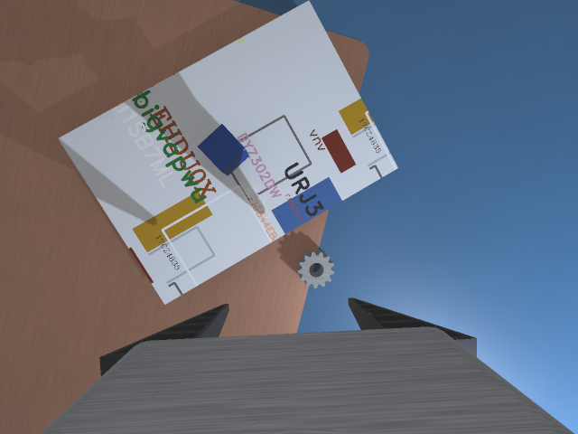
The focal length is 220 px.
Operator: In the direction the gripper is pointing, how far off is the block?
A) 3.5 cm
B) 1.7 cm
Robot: B)
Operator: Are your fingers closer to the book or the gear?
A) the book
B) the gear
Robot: B)
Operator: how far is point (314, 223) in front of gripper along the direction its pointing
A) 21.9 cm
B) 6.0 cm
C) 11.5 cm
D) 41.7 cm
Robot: B)
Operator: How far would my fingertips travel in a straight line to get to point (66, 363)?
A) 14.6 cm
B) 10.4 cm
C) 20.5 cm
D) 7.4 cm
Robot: C)
